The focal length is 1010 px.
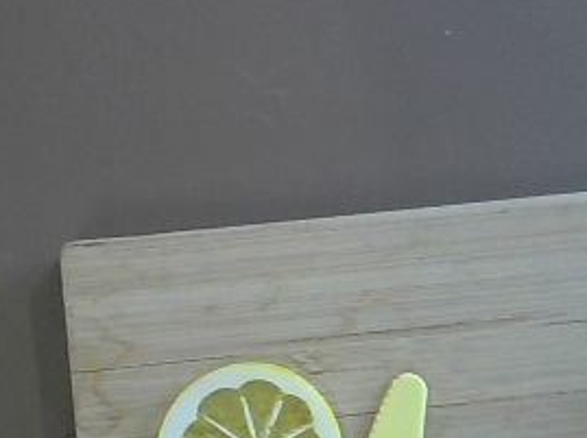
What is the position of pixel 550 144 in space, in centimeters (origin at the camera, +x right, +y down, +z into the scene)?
(8.6, -2.5, 35.9)

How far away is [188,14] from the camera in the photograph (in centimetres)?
33.9

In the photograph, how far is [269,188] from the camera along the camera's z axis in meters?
0.34

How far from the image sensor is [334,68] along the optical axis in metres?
0.35

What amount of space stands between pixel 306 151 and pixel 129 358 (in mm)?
92

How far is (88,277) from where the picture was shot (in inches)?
12.02

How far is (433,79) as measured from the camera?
35.3 centimetres

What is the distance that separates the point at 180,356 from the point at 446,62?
136 mm

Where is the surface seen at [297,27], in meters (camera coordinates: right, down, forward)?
(0.001, -0.063, 0.346)

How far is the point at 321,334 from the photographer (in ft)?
1.04

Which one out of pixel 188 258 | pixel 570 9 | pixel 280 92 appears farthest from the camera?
pixel 570 9

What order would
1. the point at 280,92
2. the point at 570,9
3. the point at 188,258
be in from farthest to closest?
the point at 570,9 > the point at 280,92 > the point at 188,258

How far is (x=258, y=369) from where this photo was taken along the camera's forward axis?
1.011ft

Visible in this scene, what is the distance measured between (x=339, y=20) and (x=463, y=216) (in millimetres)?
78

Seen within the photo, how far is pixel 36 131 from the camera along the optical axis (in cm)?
32.4

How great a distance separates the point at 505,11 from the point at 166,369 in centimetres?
16.8

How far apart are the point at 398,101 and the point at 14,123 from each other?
12.7 centimetres

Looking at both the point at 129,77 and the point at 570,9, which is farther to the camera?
the point at 570,9

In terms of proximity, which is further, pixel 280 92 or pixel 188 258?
pixel 280 92

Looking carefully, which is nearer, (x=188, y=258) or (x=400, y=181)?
(x=188, y=258)

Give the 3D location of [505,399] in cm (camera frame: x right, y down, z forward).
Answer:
(6.7, 5.8, 32.8)

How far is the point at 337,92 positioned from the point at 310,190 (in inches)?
1.34

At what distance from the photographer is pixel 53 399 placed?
0.32 m
